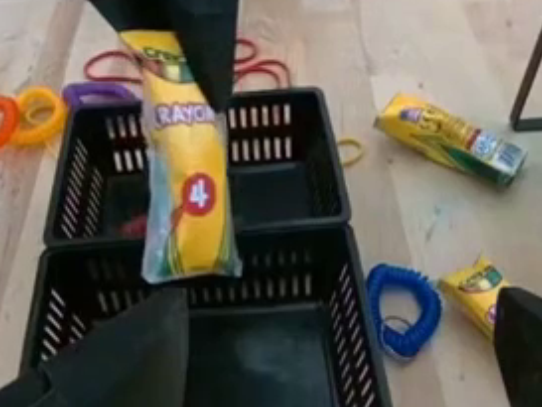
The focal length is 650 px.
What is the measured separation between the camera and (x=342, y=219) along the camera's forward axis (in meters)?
0.32

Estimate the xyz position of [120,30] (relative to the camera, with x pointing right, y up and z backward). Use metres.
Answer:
(-0.055, 0.063, -0.234)

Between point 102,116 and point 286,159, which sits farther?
point 286,159

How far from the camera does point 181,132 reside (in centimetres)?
23.0

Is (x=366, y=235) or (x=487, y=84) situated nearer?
(x=366, y=235)

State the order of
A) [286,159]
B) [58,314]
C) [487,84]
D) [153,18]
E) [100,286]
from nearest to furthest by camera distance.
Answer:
[153,18] → [58,314] → [100,286] → [286,159] → [487,84]

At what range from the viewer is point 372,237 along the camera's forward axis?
0.39 m

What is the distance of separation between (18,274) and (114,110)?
11.3 cm

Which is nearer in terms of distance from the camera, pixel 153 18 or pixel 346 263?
pixel 153 18

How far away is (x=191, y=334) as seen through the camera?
346 mm

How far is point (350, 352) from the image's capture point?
1.008 feet

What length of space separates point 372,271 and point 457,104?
17.2cm

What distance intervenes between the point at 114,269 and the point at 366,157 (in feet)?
0.62

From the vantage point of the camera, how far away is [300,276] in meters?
0.34

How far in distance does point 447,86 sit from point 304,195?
15.7 cm

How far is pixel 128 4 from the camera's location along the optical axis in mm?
233

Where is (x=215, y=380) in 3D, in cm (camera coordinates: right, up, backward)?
(-2.8, -9.0, -32.7)

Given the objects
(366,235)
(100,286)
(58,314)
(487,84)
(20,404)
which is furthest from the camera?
(487,84)

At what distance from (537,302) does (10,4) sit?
0.58 meters

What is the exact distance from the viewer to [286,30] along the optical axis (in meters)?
0.54

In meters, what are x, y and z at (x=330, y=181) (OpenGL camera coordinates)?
(0.033, 0.012, -0.355)

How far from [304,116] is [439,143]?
9.0cm

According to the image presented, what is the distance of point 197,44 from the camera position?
229 mm
